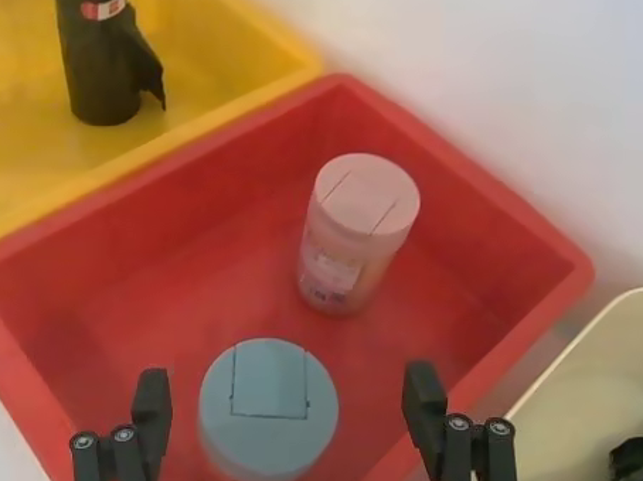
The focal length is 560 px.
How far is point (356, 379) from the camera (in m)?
0.290
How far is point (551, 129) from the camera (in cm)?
28.5
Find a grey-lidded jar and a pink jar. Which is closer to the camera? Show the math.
Grey-lidded jar: pixel (265, 405), depth ≈ 19.4 cm
Pink jar: pixel (354, 235), depth ≈ 24.7 cm
Depths: 19.4 < 24.7
Closer to the camera: grey-lidded jar
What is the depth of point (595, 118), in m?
0.266
